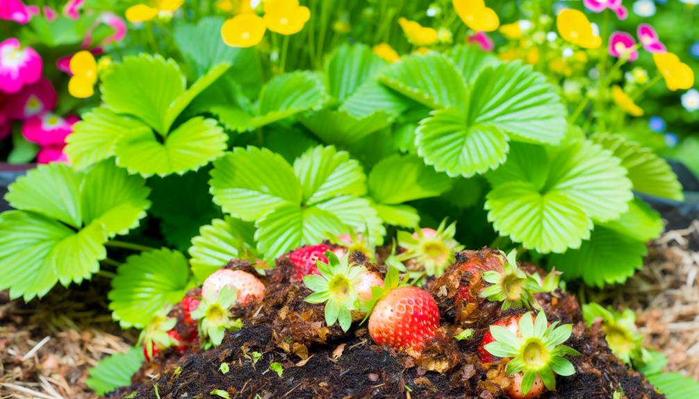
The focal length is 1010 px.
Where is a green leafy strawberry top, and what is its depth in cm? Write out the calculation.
Location: (335, 289)
Endpoints: (331, 251), (343, 330)
Span in pixels = sqrt((343 - 331)**2 + (330 - 251)**2) = 80 px
True span ~ 3.3 cm
Distance = focal length * true span / span in pixels = 1010 * 3.3 / 80 = 41.7 cm
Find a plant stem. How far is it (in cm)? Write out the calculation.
Location: (128, 245)
Endpoints: (105, 243), (154, 250)
Span in pixels = sqrt((154 - 105)**2 + (250 - 243)**2) = 49 px
True span ~ 2.7 cm
Distance = focal length * true span / span in pixels = 1010 * 2.7 / 49 = 55.7 cm
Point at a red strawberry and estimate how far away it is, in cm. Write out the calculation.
Location: (404, 318)
Endpoints: (369, 334), (436, 304)
Span in pixels = sqrt((436 - 369)**2 + (334 - 304)**2) = 73 px
True span ~ 3.0 cm
Distance = focal length * true span / span in pixels = 1010 * 3.0 / 73 = 41.5 cm
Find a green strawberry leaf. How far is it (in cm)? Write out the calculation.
Location: (172, 150)
Endpoints: (117, 159), (227, 137)
Span in pixels = sqrt((227 - 117)**2 + (159 - 137)**2) = 112 px
True span ~ 5.8 cm
Distance = focal length * true span / span in pixels = 1010 * 5.8 / 112 = 52.3 cm
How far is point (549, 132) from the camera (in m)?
0.530
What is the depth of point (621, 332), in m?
0.500
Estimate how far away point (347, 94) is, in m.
0.593
